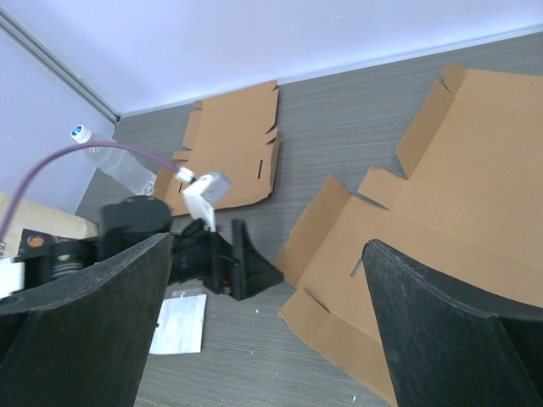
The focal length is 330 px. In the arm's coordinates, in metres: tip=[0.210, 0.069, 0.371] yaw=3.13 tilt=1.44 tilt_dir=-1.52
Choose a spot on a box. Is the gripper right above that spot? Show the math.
Box: pixel (464, 214)
Spot straight below the gripper: (383, 349)
Error right in the image: about 0.139 m
Error up in the image: about 0.171 m
Image right, in the arm's axes = (cos(yaw), sin(yaw)) = (cos(3.13), sin(3.13)) = (-1.000, 0.012)
Image up, in the arm's axes = (-sin(yaw), cos(yaw)) = (-0.012, -1.000)
Move = error right * image right + error up * image up = 0.139 * (-1.000, 0.012) + 0.171 * (-0.012, -1.000) = (-0.141, -0.169) m
Goal = tip + move = (0.210, 0.069) + (-0.141, -0.169) = (0.069, -0.100) m
Length of the move = sqrt((-0.141)^2 + (-0.169)^2) = 0.220 m
Lined up (within 0.02 m)? 0.220 >= 0.02, so no
